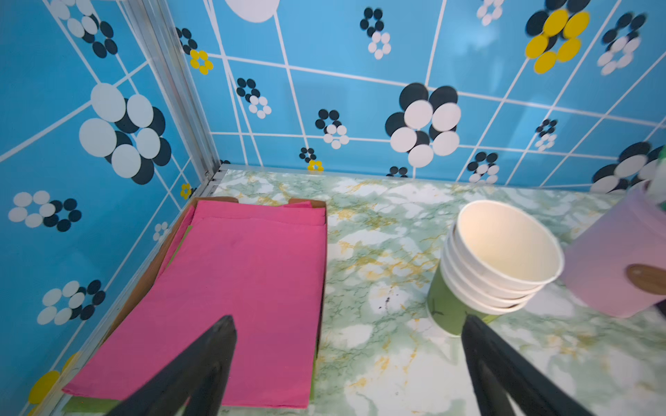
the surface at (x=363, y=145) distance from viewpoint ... 519 mm
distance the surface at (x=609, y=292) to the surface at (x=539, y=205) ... 207 mm
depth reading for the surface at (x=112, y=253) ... 336 mm
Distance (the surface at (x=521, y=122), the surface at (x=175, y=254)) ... 649 mm
